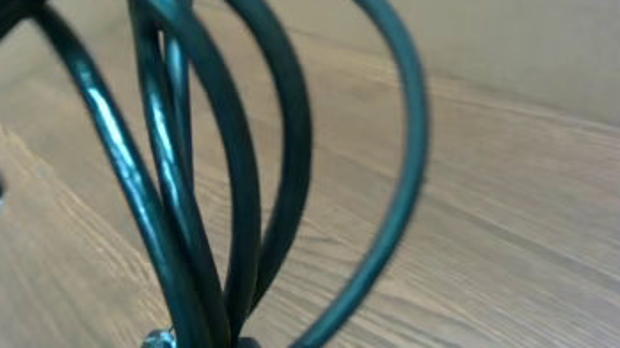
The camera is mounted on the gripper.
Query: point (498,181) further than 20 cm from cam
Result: yes
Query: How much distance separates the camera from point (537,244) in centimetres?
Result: 47 cm
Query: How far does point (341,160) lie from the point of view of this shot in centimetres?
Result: 58 cm
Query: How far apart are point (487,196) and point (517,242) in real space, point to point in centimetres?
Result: 6 cm
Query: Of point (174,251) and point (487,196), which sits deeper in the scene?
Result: point (487,196)
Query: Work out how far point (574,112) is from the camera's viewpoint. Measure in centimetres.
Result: 58 cm
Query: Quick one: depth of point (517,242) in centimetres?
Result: 48 cm
